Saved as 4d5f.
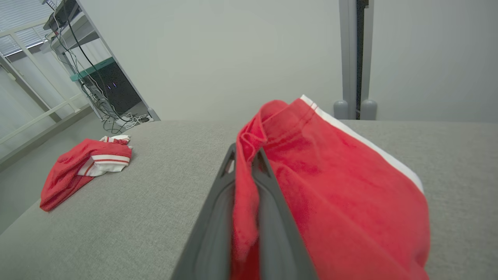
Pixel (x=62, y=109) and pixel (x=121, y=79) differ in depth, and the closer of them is pixel (x=121, y=79).
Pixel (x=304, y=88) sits 0.57 meters from the camera.
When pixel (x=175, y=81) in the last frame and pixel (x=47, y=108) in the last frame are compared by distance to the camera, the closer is pixel (x=175, y=81) in the last frame.
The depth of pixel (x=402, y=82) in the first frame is 0.44 meters.
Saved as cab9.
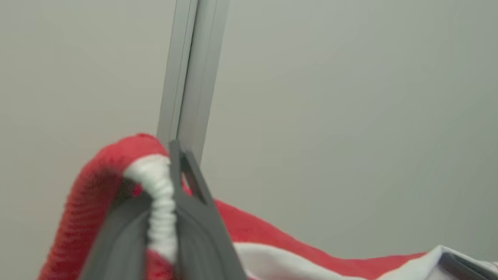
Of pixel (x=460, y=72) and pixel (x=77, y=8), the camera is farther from pixel (x=460, y=72).
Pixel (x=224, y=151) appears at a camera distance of 0.46 meters.
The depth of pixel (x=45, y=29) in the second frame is 0.30 meters.
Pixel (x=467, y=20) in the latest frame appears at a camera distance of 0.68 meters.
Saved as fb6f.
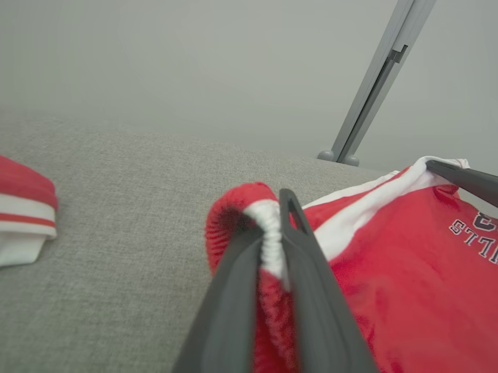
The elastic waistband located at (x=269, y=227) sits 0.07 meters from the camera.
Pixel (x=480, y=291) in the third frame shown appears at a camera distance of 0.15 meters.
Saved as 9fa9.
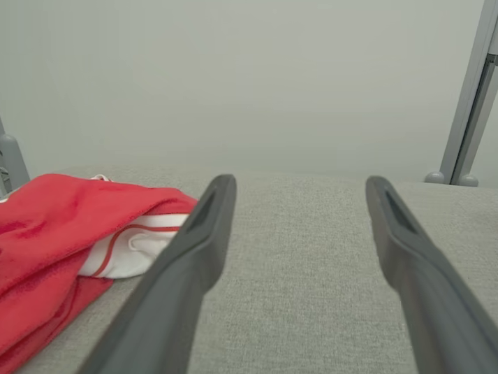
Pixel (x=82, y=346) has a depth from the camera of 0.23 meters.
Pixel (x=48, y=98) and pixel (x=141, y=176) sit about 0.47 meters from each other.
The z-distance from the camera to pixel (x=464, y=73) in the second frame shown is 0.71 meters.
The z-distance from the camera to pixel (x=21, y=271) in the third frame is 0.13 meters.
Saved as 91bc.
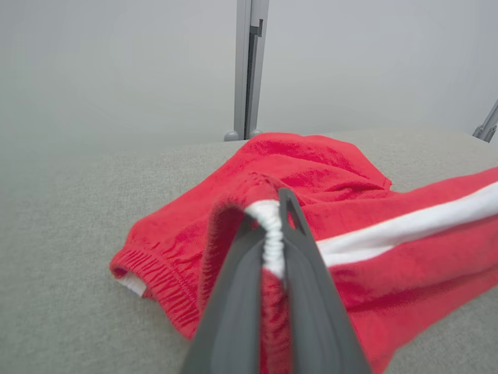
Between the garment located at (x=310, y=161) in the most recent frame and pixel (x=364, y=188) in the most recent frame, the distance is 0.06 meters.
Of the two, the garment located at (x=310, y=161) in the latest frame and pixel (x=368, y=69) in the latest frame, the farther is pixel (x=368, y=69) in the latest frame.
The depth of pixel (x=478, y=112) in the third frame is 0.51 meters.
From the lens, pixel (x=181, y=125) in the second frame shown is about 0.41 meters away.
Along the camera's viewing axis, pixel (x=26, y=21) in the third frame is 0.46 meters out.
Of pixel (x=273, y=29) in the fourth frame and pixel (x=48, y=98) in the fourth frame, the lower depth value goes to pixel (x=273, y=29) in the fourth frame.
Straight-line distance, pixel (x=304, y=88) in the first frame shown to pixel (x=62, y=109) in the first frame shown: 2.95 meters.
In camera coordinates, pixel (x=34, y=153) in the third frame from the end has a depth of 0.21 meters.
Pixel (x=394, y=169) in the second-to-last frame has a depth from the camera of 0.68 meters.
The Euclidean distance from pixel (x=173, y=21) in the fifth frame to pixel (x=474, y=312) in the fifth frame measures 0.61 meters.
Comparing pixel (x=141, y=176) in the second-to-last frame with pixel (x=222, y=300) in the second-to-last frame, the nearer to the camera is pixel (x=222, y=300) in the second-to-last frame.
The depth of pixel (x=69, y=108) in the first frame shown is 2.29 meters.
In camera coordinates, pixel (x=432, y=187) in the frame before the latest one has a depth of 0.39 meters.
